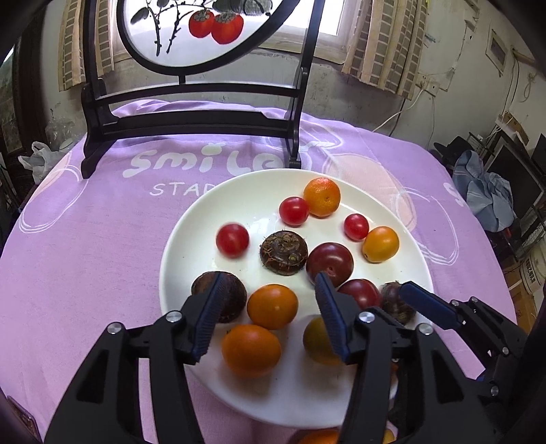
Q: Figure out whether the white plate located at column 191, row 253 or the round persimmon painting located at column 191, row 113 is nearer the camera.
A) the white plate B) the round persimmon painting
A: A) the white plate
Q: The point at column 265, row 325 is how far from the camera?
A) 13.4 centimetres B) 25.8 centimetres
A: A) 13.4 centimetres
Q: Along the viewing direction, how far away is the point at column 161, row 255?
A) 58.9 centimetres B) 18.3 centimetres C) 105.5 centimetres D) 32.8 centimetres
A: B) 18.3 centimetres
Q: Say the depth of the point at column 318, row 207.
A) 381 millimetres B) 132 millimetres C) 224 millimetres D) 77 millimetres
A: C) 224 millimetres
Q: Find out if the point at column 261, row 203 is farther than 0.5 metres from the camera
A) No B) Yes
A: A) No
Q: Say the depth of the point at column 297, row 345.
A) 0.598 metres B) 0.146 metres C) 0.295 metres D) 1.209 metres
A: B) 0.146 metres
